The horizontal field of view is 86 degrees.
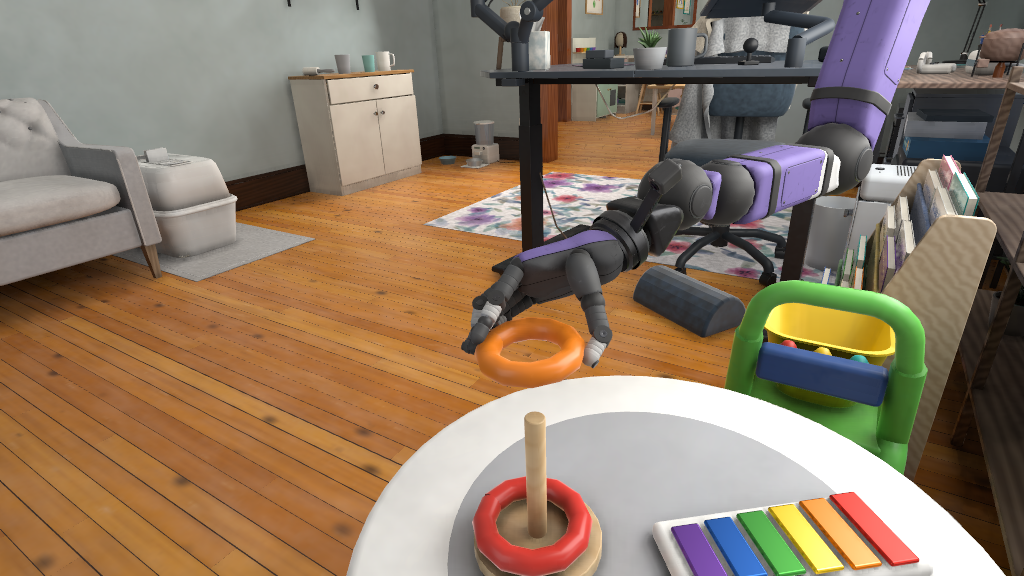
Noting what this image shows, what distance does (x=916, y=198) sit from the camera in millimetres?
1368

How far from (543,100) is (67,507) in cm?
400.8

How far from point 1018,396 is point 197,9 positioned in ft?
12.862

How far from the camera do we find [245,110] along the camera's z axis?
345.5cm

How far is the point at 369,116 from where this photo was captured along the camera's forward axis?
3.839 meters

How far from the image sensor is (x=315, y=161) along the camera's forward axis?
3803mm

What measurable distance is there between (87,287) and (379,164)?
6.721 feet

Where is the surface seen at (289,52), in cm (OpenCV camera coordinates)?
(-148.4, -157.0, 363.9)

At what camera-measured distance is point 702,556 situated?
1.540 feet

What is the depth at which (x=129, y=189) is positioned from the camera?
2274 mm

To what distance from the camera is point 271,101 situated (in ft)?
11.790

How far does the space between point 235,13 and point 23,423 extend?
2730 millimetres

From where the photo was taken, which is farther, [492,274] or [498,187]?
[498,187]

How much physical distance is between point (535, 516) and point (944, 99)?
2738 mm

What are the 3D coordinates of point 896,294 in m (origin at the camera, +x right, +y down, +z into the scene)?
(0.721, 0.012, 1.022)

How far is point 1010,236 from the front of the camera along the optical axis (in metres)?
1.239

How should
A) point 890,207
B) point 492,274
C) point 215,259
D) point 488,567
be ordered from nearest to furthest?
point 488,567 → point 890,207 → point 492,274 → point 215,259

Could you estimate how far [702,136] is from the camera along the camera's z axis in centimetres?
243.1

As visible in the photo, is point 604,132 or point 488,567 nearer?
point 488,567

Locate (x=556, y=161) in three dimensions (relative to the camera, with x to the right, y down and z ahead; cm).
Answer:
(38.1, -108.4, 467.5)

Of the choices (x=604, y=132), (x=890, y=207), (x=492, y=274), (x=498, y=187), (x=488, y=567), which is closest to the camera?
(x=488, y=567)

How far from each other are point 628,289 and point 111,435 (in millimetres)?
1726

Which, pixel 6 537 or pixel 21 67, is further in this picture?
pixel 21 67
